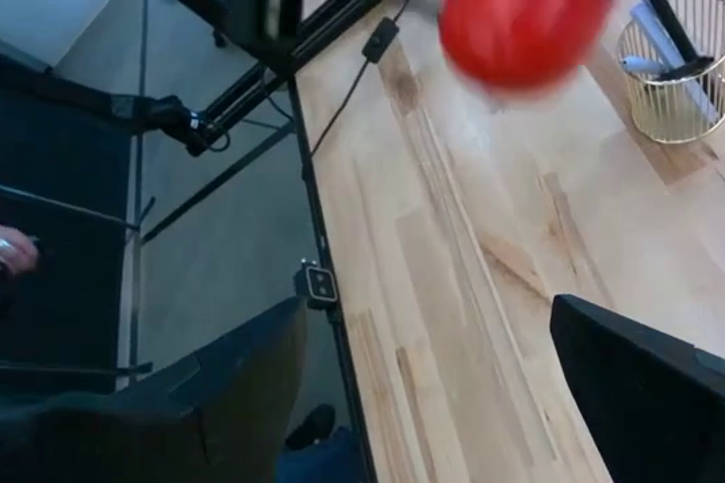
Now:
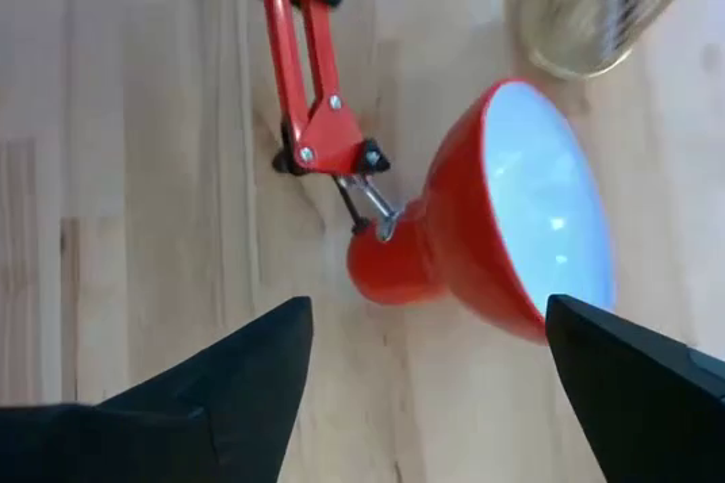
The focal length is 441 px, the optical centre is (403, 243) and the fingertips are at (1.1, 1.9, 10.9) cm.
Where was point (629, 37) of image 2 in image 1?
[721, 97]
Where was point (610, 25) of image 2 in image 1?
[700, 98]
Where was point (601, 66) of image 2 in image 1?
[712, 125]
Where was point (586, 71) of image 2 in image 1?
[701, 132]
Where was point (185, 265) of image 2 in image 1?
[472, 358]
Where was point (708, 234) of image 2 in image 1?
out of view
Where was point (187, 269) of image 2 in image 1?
[474, 360]
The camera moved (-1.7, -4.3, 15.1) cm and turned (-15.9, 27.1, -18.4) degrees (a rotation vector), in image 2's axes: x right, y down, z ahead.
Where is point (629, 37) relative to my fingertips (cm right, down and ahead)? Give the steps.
Match in image 1: (721, 97)
Lens distortion: small
With the camera's turn undone = (721, 97) rotated by (15.9, -27.1, 18.4) degrees = (530, 64)
Shift in x = 530 - 629 = -99 px
Pixels from centre = 530 - 403 = 127 px
Depth = (focal length · move right - pixels from centre · move ahead) / shift = (441 · (-1.7) - 127 · 15.1) / (-99) = (-749.7 - 1917.7) / (-99) = -2667.4 / (-99) = 26.9 cm
Right of the camera ≈ 13.9 cm
Down from the camera ≈ -12.8 cm
From the fingertips = (right, down, depth) - fingertips = (13.9, -12.8, 26.9) - (1.1, 1.9, 10.9) = (12.8, -14.7, 16.0) cm
Between the fingers? no
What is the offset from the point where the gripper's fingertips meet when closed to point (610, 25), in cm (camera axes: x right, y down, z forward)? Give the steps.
Match in image 1: (700, 98)
Lens distortion: small
With the camera's turn undone = (700, 98) rotated by (15.9, -27.1, 18.4) degrees = (516, 57)
Shift in x = 516 - 610 = -94 px
Pixels from centre = 516 - 403 = 113 px
Depth = (focal length · move right - pixels from centre · move ahead) / shift = (441 · (-1.7) - 113 · 15.1) / (-94) = (-749.7 - 1706.3) / (-94) = -2456 / (-94) = 26.1 cm
Right of the camera ≈ 12.5 cm
Down from the camera ≈ -13.1 cm
From the fingertips = (right, down, depth) - fingertips = (12.5, -13.1, 26.1) - (1.1, 1.9, 10.9) = (11.4, -15.0, 15.2) cm
Between the fingers? no
